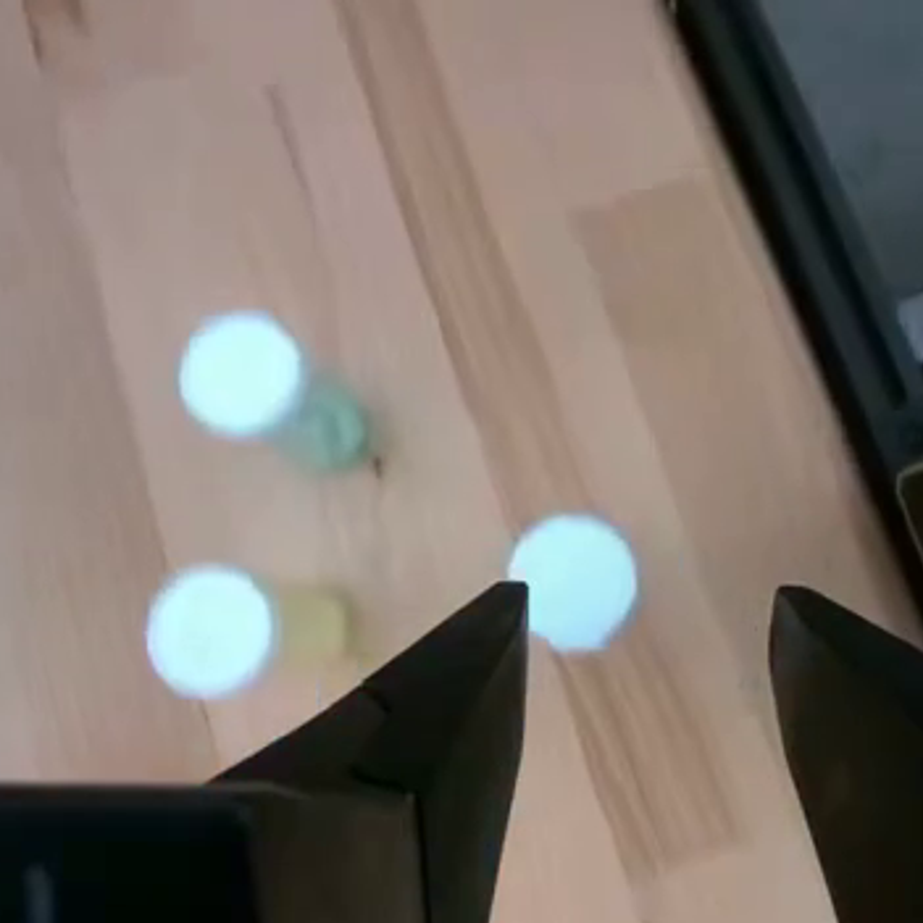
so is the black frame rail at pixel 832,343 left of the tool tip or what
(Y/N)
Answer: N.
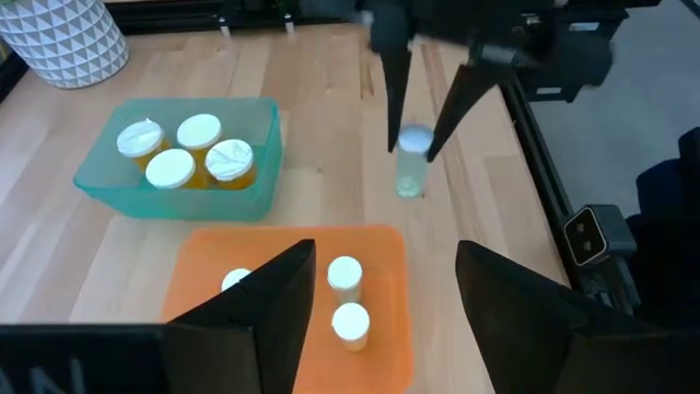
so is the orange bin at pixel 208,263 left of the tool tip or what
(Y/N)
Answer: Y.
